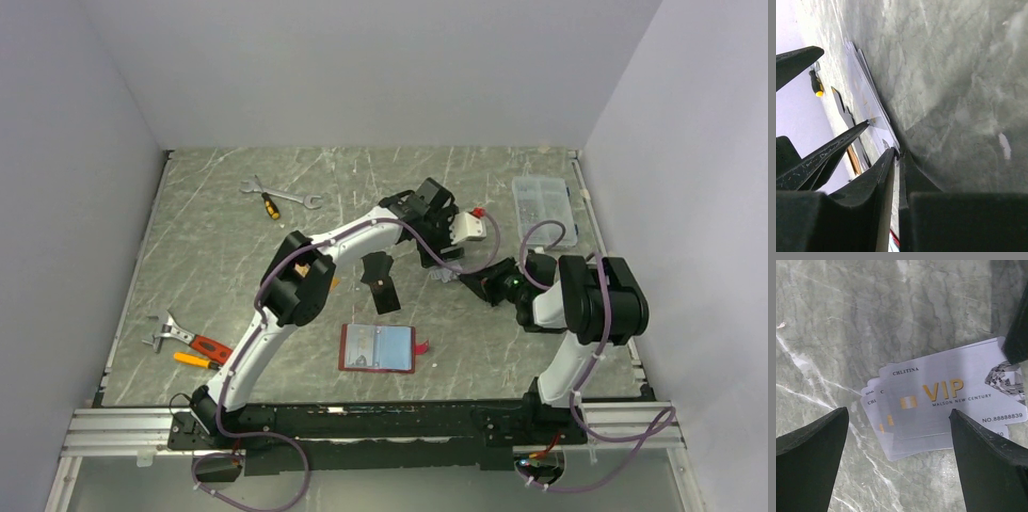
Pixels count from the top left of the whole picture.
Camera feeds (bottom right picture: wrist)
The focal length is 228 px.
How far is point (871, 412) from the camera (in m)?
0.168
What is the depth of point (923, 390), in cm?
15.7
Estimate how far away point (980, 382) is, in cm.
14.8
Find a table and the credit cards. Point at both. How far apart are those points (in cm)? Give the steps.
Table: pixel (790, 338), depth ≈ 17.5 cm
Credit cards: pixel (938, 407), depth ≈ 15.7 cm
Offset in the image plane ≈ 12.3 cm
Depth offset = 17.5 - 15.7 = 1.8 cm
Distance = sqrt(offset in the image plane^2 + depth offset^2) = sqrt(12.3^2 + 1.8^2) = 12.4 cm
